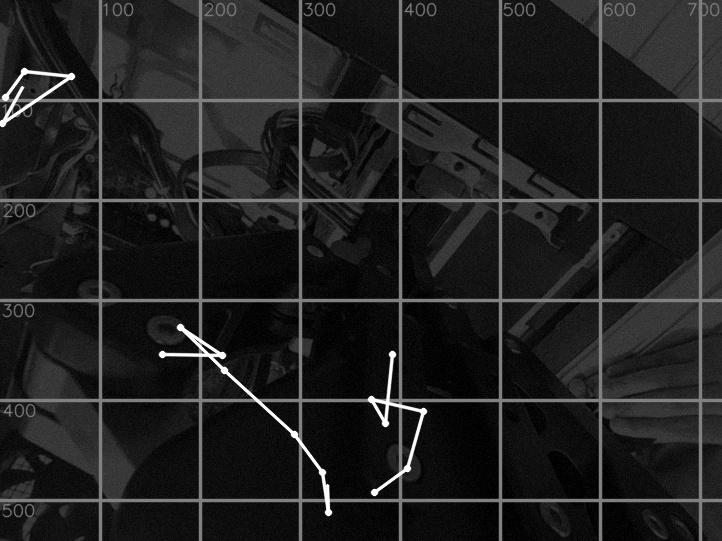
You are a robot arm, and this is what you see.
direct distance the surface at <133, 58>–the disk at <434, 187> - 6.9 inches
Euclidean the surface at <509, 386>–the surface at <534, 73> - 3.3 inches
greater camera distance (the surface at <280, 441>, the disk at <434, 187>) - The disk at <434, 187>
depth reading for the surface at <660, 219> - 5.7 inches
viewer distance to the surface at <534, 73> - 4.8 inches
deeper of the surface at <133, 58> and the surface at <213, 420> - The surface at <133, 58>
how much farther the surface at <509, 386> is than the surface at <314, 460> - 1.1 inches
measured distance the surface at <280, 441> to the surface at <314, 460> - 0.2 inches
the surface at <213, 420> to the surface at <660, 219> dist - 5.8 inches
